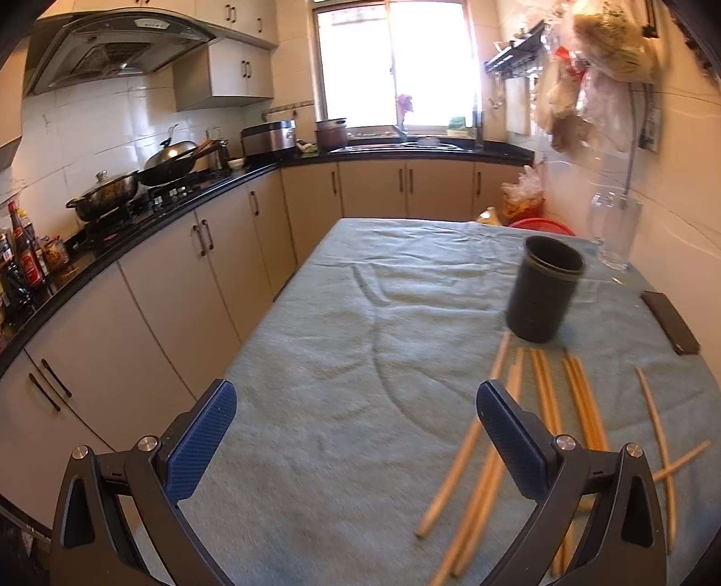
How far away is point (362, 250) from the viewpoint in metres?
0.498

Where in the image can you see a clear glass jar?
(614, 232)

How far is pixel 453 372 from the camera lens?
0.263 m

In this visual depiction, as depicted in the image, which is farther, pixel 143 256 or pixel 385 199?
pixel 385 199

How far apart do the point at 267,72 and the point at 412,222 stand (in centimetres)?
191.7

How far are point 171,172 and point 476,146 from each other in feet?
5.778

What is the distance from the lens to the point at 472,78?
4.699ft

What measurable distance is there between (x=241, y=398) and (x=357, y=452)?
12.4cm

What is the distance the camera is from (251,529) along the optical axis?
0.139m

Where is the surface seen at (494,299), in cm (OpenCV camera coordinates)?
(18.3, 0.8, 35.9)

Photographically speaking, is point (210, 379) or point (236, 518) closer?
point (236, 518)

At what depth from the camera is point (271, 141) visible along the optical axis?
1.398m

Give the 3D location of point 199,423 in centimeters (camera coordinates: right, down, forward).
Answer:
(-5.3, 4.3, 7.6)

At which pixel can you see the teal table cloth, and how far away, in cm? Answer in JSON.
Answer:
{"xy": [351, 324], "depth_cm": 33.2}

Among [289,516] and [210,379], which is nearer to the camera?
[289,516]

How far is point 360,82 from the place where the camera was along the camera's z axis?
166.4 cm

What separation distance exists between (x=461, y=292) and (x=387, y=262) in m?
0.132

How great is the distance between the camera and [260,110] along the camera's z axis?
1.766 metres

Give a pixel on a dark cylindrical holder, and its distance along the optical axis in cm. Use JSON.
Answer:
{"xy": [542, 290], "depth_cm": 25.1}

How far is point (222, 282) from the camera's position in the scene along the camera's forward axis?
3.644 ft
